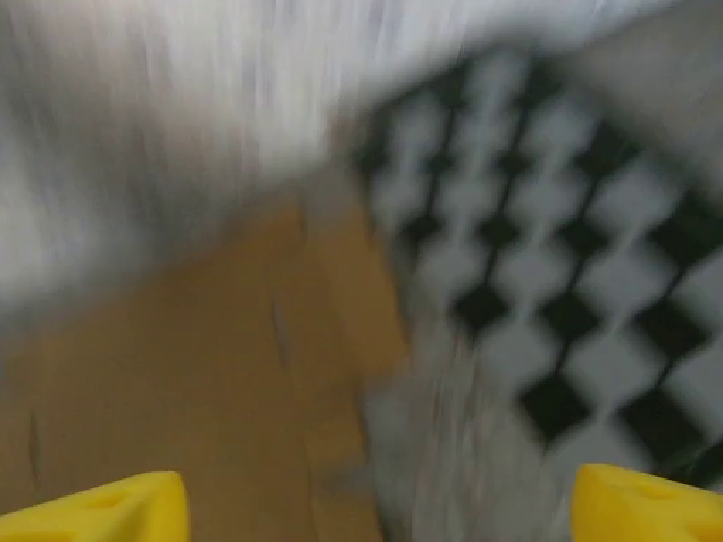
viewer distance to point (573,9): 46.4 centimeters
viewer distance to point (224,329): 49.9 centimeters
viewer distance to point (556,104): 41.2 centimeters
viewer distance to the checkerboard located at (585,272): 34.9 centimeters
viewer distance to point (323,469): 40.5 centimeters
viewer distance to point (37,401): 55.3 centimeters
